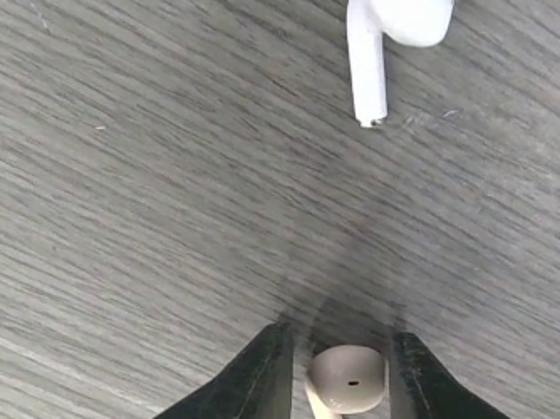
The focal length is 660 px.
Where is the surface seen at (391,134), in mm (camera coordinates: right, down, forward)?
(23, -15, 132)

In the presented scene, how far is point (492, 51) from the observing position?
125 mm

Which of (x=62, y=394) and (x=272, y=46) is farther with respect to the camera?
(x=62, y=394)

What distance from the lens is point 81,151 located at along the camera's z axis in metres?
0.14

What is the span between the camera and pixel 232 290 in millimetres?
146

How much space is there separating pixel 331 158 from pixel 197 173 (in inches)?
1.09

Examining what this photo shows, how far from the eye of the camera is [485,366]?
14.9 centimetres

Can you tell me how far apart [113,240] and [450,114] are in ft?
0.25

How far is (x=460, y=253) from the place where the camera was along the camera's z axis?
140 mm

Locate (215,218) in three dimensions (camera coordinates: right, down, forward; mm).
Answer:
(-13, 2, 141)

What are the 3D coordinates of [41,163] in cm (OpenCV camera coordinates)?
(-4.8, -0.9, 13.9)

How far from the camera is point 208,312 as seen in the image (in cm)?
14.9

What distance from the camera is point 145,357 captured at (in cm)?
15.4

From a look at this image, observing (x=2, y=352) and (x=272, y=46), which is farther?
(x=2, y=352)

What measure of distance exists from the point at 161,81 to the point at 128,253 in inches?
1.49

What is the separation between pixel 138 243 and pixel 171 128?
2.7cm

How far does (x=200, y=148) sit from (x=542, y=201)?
0.236 feet

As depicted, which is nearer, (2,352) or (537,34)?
(537,34)

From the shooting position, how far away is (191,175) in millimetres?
138

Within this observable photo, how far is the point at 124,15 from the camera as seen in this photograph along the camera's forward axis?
0.421 feet

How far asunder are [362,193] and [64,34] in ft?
0.21
